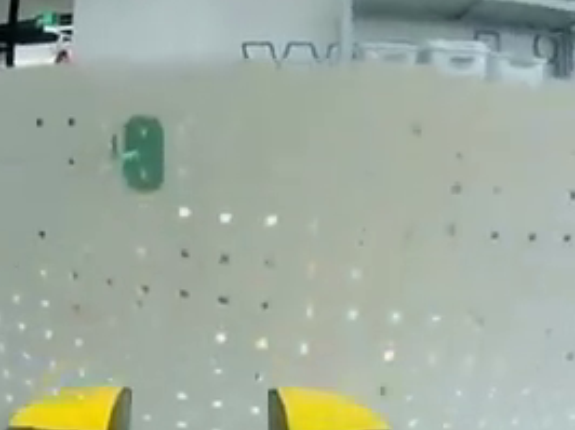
The spot at pixel x=530, y=27 has a depth from the camera of 2331 millimetres.
The spot at pixel x=504, y=11 has a depth from the camera of 2140 millimetres.
The spot at pixel x=176, y=411 has a depth from the camera of 290 millimetres.
The spot at pixel x=457, y=387 has a depth from the camera of 266 millimetres.
The spot at pixel x=560, y=44 has a depth from the camera of 2416 millimetres.
The spot at pixel x=558, y=171 has a depth from the camera of 236 millimetres.
The distance between the lens and the spot at pixel x=563, y=102 is 228 millimetres.
The estimated distance from the spot at pixel x=504, y=11 to the spot at pixel x=560, y=44 is 634 millimetres.
